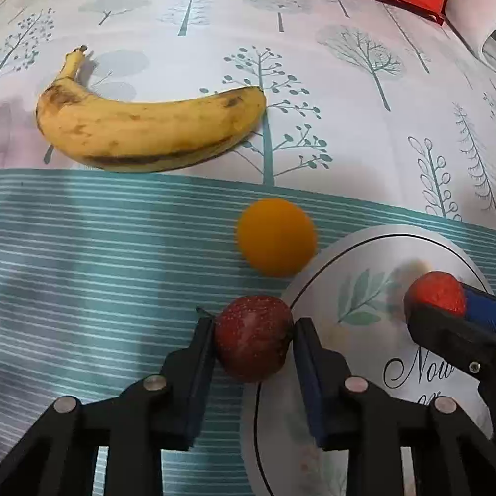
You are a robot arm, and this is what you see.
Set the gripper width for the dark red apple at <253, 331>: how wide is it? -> about 1.1 inches
